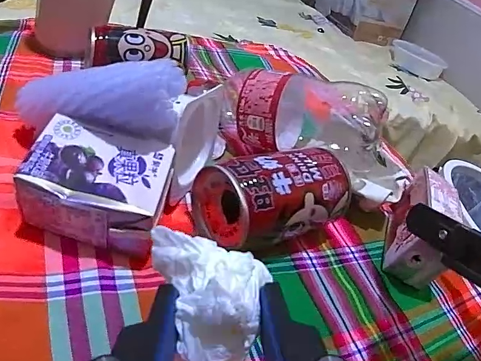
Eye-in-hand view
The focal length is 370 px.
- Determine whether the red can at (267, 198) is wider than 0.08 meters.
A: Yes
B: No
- B
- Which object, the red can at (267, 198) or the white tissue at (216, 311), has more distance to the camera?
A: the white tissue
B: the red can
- B
